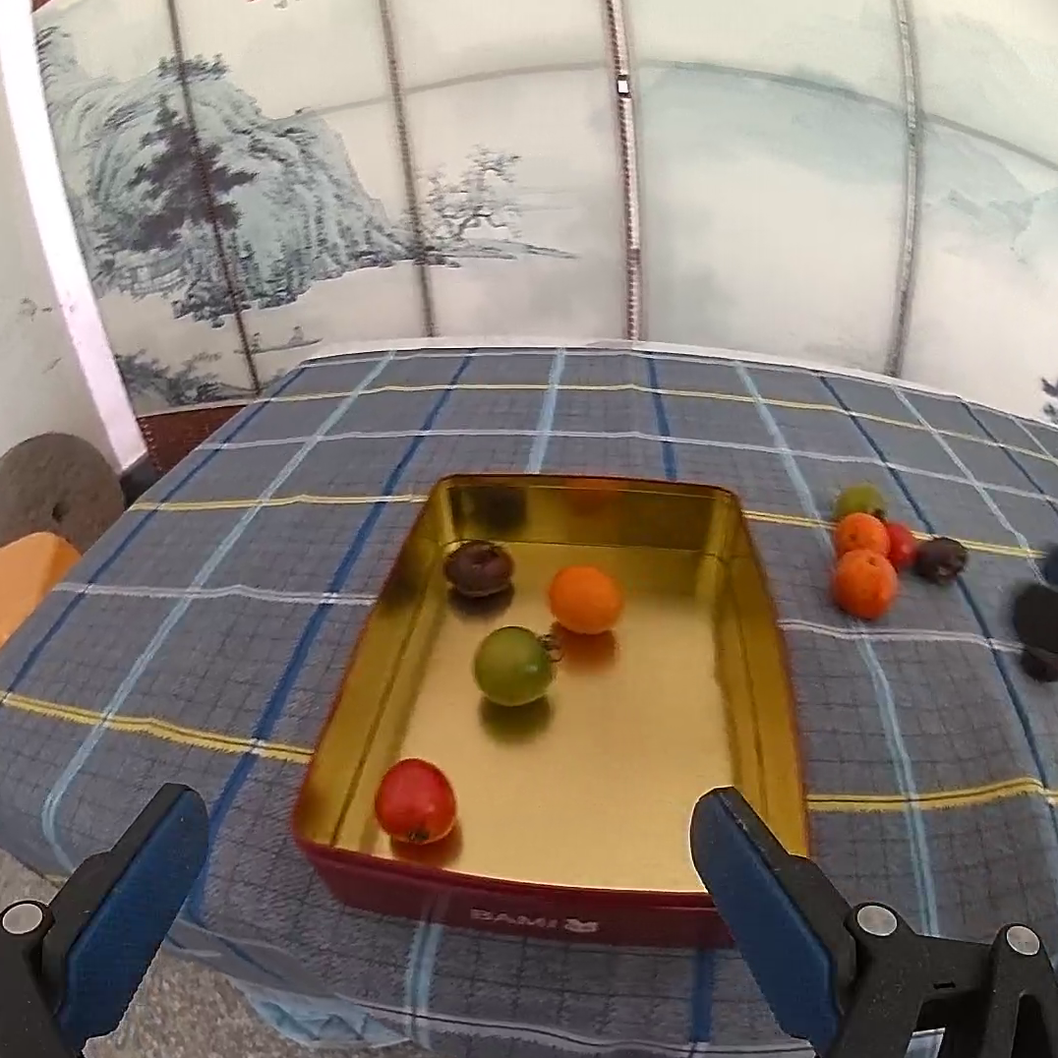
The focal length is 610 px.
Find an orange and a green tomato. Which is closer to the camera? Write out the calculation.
Orange: pixel (584, 600), depth ≈ 28.9 cm
Green tomato: pixel (512, 665), depth ≈ 25.9 cm
Compare the depths: 25.9 < 28.9
Closer: green tomato
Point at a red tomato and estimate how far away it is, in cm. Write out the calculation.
Position in the image: (413, 801)
Endpoints: (375, 812), (454, 792)
Apparent size = √((454 - 375)² + (812 - 792)²) = 81 px
Physical size ≈ 3.1 cm
Depth = focal length · physical size / apparent size = 610 · 3.1 / 81 = 23.3 cm
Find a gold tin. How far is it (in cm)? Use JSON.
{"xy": [764, 640], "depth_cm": 24.3}
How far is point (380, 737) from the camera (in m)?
0.273
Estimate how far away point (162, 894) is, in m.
0.084
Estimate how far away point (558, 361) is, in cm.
61.1
